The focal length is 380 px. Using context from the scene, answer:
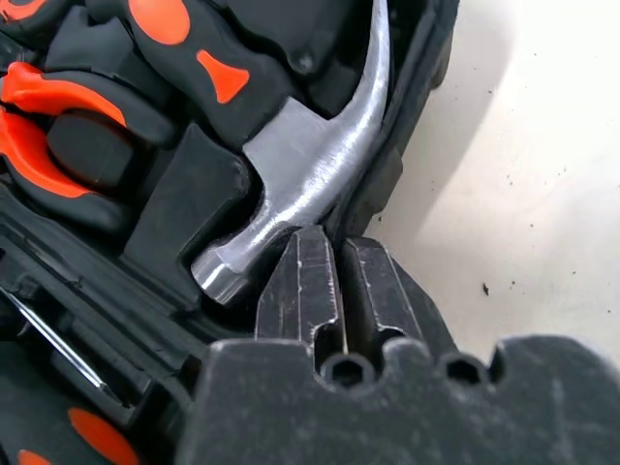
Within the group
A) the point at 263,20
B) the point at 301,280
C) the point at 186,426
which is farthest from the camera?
the point at 263,20

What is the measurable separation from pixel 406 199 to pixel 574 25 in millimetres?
82

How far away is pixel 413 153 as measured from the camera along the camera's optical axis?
0.139 meters

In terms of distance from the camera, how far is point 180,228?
0.123 meters

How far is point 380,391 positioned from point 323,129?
2.97 inches

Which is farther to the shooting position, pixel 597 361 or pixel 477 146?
pixel 477 146

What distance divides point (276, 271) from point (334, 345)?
2.4cm

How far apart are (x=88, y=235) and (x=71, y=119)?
0.053 meters

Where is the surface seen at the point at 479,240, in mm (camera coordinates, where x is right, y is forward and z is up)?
(56, 126, -3)

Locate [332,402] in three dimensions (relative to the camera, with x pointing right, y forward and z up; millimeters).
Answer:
(3, 45, -20)

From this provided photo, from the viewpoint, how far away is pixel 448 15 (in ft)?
0.319

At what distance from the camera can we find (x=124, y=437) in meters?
0.126

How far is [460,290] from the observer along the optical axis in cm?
12.4

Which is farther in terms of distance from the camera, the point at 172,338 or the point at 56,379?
the point at 56,379

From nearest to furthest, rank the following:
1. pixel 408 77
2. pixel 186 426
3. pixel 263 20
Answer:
pixel 186 426
pixel 408 77
pixel 263 20

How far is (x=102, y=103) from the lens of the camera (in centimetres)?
14.0

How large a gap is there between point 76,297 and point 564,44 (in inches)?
7.43

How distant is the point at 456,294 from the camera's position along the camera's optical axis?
0.406 feet

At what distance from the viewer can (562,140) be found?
125 millimetres

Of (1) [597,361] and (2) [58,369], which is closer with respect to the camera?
(1) [597,361]

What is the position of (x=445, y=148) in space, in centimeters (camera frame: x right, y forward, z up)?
(4.9, 13.6, 2.9)

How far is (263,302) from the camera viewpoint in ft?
0.245

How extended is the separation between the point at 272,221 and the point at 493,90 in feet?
0.307
